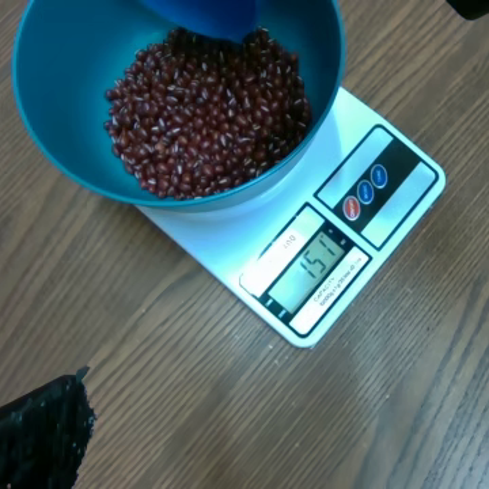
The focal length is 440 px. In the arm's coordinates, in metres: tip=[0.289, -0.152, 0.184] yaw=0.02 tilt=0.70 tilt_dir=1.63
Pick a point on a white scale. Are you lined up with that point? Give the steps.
White scale: at (393, 170)
Where the gripper would land, going straight down: (312, 372)
Offset right in the image: about 0.053 m
Offset up in the image: about 0.130 m
Image right, in the arm's axes = (cos(yaw), sin(yaw)) = (cos(0.02), sin(0.02)) = (1.000, 0.020)
Image up, in the arm's axes = (-sin(yaw), cos(yaw)) = (-0.020, 1.000)
Move = offset right * image right + offset up * image up = 0.053 * (1.000, 0.020) + 0.130 * (-0.020, 1.000) = (0.050, 0.131) m
Target = tip + move = (0.289, -0.152) + (0.050, 0.131) = (0.339, -0.021) m
Length of the move = sqrt(0.050^2 + 0.131^2) = 0.140 m
Lined up (within 0.02 m)? 0.140 >= 0.02, so no
